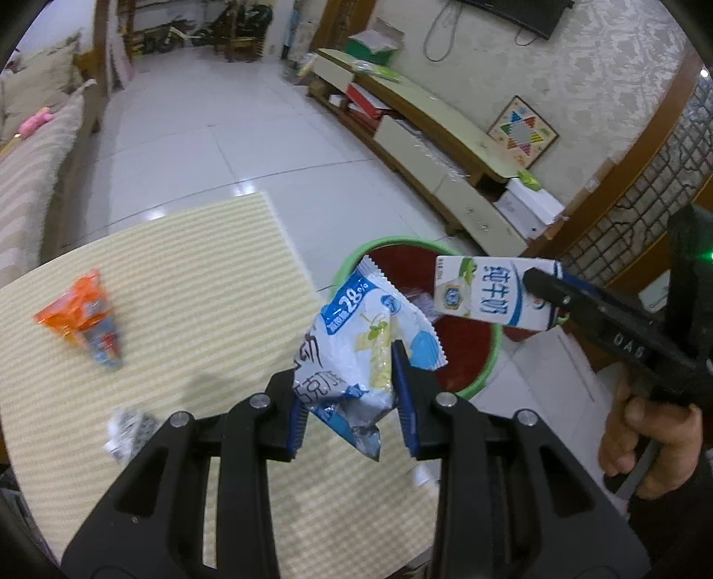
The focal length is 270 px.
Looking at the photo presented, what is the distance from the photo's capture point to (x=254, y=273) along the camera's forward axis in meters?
0.311

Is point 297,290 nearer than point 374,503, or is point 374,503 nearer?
point 374,503

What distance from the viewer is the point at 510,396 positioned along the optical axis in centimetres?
84.1

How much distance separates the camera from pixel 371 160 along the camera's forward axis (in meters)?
1.358

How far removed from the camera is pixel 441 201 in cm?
117.9

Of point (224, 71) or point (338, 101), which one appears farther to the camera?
point (224, 71)

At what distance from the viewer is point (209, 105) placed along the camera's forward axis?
4.246ft

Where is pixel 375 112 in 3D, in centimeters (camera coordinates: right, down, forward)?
(10.1, -85.3, 121.6)

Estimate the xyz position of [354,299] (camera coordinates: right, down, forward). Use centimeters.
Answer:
(-0.1, 0.9, 12.4)

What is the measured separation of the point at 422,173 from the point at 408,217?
238mm

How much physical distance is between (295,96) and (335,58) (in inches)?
18.40

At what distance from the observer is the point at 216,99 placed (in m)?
1.352

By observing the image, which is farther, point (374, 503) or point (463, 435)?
point (374, 503)

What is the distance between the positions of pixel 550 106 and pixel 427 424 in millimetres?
1466

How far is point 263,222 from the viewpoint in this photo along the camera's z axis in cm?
35.6

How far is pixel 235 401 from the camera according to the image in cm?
22.7

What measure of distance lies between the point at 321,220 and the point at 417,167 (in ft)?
1.828

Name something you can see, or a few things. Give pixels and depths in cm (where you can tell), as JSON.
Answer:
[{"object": "orange wrapper", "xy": [83, 319]}, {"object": "bin", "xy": [468, 356], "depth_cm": 38.7}, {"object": "crumpled wrapper", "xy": [129, 430]}, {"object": "milk carton", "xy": [486, 294], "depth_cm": 19.5}, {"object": "white-and-blue snack bag", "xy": [363, 352], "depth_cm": 10.4}, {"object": "checked counter", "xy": [187, 285], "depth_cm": 27.3}]
